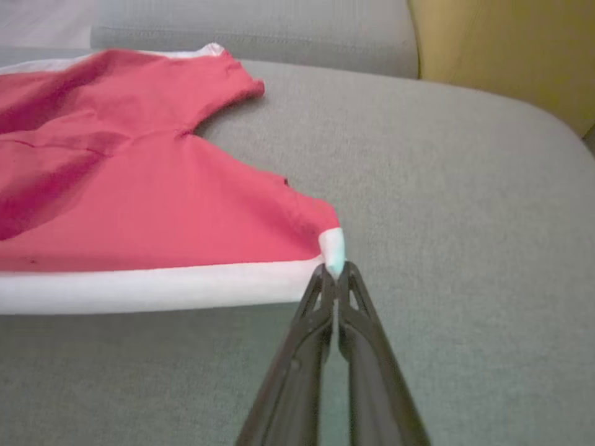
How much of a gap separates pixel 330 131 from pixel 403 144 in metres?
0.072

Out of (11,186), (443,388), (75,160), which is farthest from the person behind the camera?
(75,160)

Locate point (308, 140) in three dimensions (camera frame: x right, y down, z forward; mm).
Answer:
(11, -76, 292)

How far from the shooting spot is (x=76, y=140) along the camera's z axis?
0.257 m

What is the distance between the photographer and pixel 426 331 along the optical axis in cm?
19.1

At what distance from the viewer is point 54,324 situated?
0.644ft

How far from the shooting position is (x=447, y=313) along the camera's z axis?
0.646 ft

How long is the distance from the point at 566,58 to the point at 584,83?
0.062 metres

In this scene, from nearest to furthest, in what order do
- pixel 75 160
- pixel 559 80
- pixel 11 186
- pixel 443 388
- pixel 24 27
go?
pixel 443 388, pixel 11 186, pixel 75 160, pixel 559 80, pixel 24 27

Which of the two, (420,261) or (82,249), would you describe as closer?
(82,249)

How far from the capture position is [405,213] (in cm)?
24.4

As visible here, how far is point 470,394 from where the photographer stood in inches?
6.69

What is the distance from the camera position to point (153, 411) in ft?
0.562

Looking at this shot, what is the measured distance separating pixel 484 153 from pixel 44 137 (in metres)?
0.383

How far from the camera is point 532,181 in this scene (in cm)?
27.9

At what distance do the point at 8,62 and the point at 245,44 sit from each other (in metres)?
0.293

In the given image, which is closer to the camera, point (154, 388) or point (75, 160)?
point (154, 388)

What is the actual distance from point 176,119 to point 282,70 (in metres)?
0.155

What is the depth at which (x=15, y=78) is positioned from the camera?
11.62 inches

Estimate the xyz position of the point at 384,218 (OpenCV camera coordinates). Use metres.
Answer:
(0.070, -0.003, 0.240)

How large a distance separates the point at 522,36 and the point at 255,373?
51.4 centimetres

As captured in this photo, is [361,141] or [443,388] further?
[361,141]

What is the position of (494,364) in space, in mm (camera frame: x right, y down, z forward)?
(128, 92, 179)
